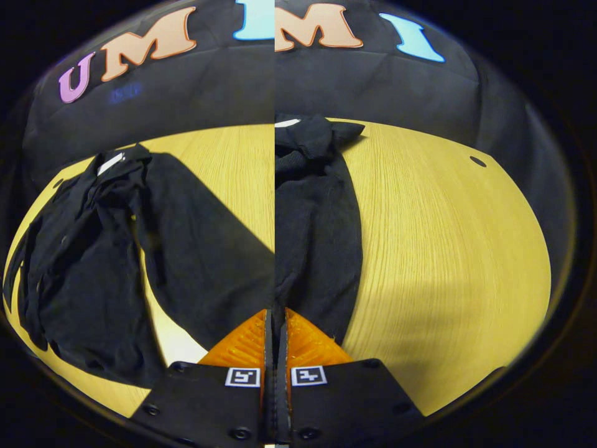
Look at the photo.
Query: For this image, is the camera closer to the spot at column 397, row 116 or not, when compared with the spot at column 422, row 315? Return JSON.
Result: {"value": false}
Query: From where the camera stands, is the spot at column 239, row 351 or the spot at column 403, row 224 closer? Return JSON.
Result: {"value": "spot at column 239, row 351"}
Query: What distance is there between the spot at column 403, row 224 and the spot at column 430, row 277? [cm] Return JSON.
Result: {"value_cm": 8.8}
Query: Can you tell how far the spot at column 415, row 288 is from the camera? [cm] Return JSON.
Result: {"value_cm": 19.7}
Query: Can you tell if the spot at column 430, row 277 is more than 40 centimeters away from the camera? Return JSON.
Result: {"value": false}
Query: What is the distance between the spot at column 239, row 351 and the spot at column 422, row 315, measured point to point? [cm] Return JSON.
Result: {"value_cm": 20.1}
